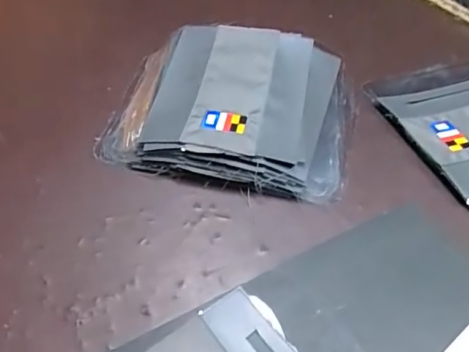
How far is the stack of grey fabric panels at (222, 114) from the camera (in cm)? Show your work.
Endpoints: (95, 141), (343, 179)
Real span: about 30.1 cm
Apparent span = sqrt((343 - 95)^2 + (179 - 141)^2) = 251 px
Focal length: about 480 px
Depth = focal length * real span / apparent span = 480 * 30.1 / 251 = 57.6 cm
